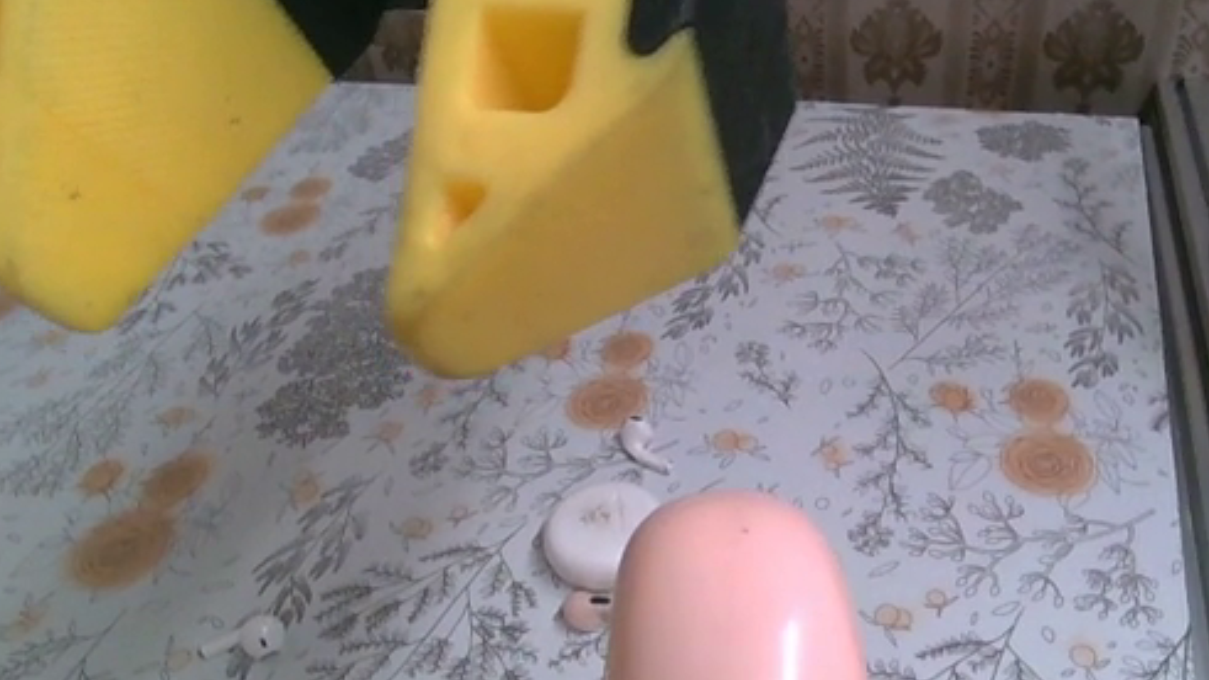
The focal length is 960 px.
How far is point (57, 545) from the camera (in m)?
0.417
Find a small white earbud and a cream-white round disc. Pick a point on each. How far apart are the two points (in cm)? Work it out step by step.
Small white earbud: pixel (262, 634), depth ≈ 36.3 cm
Cream-white round disc: pixel (592, 526), depth ≈ 37.4 cm
Gap in the image plane ≈ 13.1 cm
Depth gap = 37.4 − 36.3 = 1.1 cm
Distance = √(gap in the image plane² + depth gap²) = √(13.1² + 1.1²) = 13.1 cm
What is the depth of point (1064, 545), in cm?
37.4
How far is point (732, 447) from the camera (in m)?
0.432
